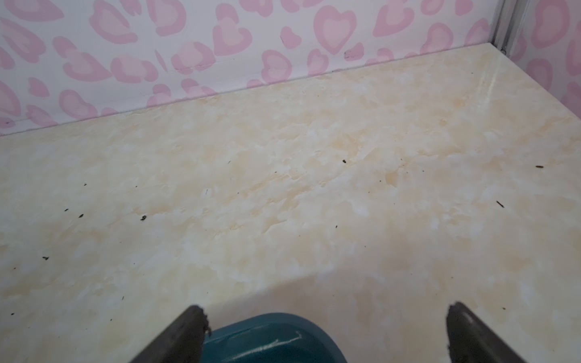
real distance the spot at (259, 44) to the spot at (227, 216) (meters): 0.299
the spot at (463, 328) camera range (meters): 0.078
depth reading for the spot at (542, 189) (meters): 0.242
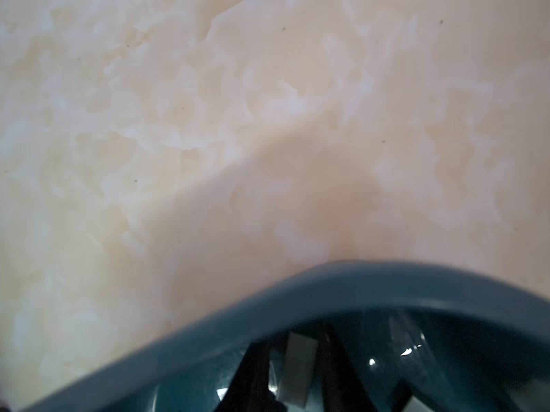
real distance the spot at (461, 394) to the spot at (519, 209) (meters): 0.071
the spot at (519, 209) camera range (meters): 0.083
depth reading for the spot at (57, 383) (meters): 0.127
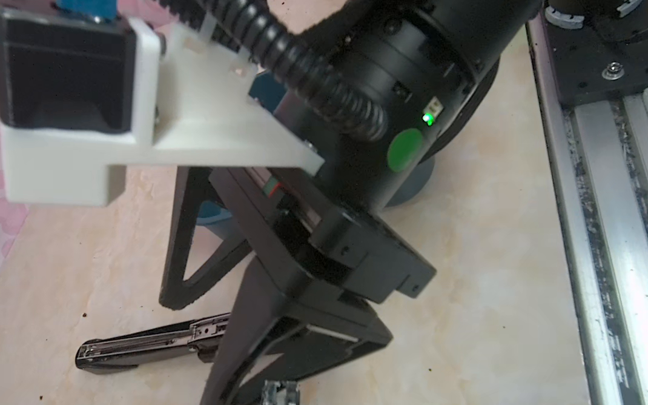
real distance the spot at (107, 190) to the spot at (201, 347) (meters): 0.265
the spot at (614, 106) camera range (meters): 0.347
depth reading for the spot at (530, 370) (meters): 0.270
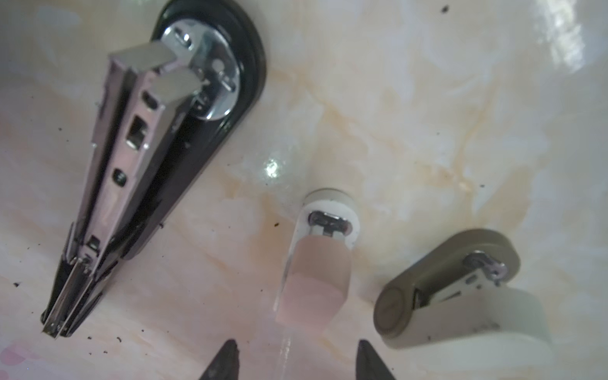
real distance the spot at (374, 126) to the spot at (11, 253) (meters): 0.300
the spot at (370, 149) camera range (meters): 0.100
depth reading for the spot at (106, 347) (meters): 0.286
